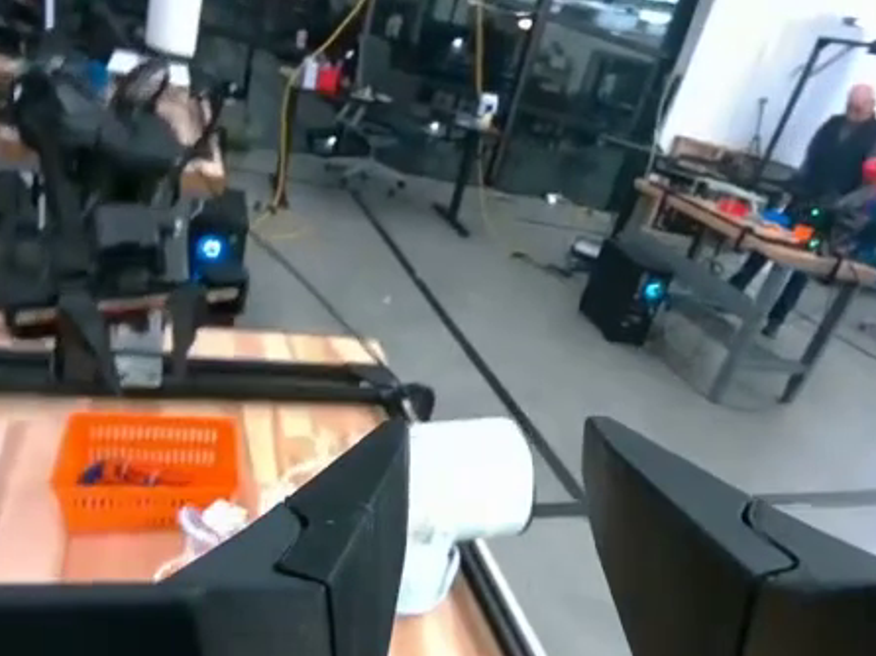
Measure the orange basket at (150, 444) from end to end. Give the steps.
Physical size ~ 16.0 cm
Endpoints: (54, 472), (236, 472)
Apparent size = 236 - 54 = 182 px
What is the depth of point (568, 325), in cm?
359.3
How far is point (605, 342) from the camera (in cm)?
349.4
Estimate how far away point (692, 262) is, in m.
3.348
